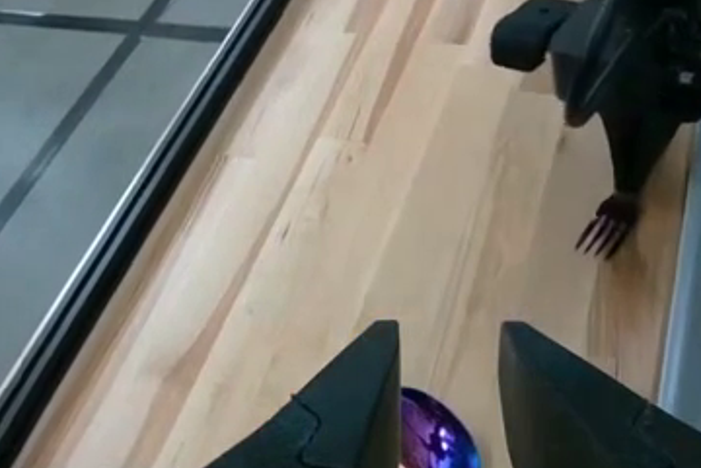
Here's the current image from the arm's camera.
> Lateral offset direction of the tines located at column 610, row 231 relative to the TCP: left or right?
The tines located at column 610, row 231 lies to the gripper's right.
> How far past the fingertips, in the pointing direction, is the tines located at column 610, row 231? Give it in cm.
In the gripper's forward direction, the gap from the tips to the tines located at column 610, row 231 measures 27.3 cm.
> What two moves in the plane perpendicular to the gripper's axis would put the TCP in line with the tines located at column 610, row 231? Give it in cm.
To center the tines located at column 610, row 231 on the tool axis, the gripper moves 11.9 cm right and 6.9 cm down.
